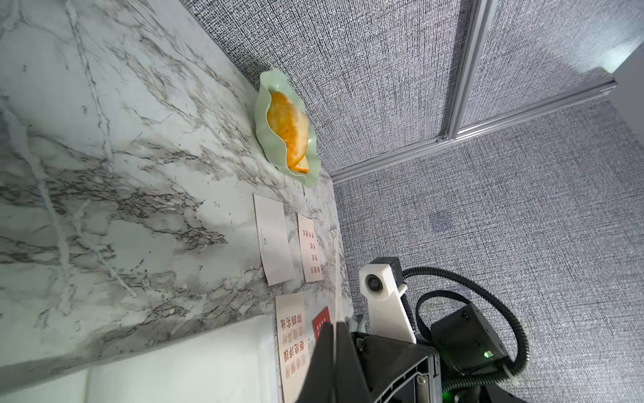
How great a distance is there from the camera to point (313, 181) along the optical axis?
0.479 metres

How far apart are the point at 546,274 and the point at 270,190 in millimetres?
787

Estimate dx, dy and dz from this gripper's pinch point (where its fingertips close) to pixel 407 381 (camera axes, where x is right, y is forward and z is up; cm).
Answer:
(5.8, 7.4, -7.3)

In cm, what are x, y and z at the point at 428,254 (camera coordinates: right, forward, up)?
(33.1, 75.0, -15.4)

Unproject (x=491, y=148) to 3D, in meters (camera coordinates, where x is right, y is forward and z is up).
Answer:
(0.553, 0.769, 0.180)

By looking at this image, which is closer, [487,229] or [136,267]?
[136,267]

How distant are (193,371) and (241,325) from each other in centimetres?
6.8

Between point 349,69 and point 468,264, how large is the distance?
25.06 inches

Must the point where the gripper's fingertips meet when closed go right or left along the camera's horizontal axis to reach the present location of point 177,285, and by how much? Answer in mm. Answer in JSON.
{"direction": "left", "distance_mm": 147}

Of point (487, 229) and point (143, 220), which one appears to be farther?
point (487, 229)

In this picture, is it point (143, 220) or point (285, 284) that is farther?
point (285, 284)

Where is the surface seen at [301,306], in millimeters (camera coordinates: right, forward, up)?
(-53, 429, -181)

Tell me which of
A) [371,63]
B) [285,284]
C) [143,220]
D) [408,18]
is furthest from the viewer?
[371,63]

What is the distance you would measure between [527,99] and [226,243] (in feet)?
3.100

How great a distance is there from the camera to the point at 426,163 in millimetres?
825

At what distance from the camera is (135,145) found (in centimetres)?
21.2

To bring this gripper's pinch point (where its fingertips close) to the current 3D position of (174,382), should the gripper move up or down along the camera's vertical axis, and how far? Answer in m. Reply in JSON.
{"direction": "down", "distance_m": 0.081}

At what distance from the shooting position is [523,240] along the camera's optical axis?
67.6 centimetres

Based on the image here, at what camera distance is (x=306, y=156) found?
526 mm

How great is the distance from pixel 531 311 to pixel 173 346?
84.3 centimetres

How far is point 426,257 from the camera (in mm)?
751

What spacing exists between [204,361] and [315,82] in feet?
1.734

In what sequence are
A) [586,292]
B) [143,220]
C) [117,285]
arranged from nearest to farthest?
[117,285] → [143,220] → [586,292]

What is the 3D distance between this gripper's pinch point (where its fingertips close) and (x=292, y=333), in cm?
32.9

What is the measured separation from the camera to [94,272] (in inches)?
6.43

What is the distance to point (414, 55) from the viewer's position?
1.699 feet

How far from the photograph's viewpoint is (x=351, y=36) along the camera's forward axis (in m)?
0.456
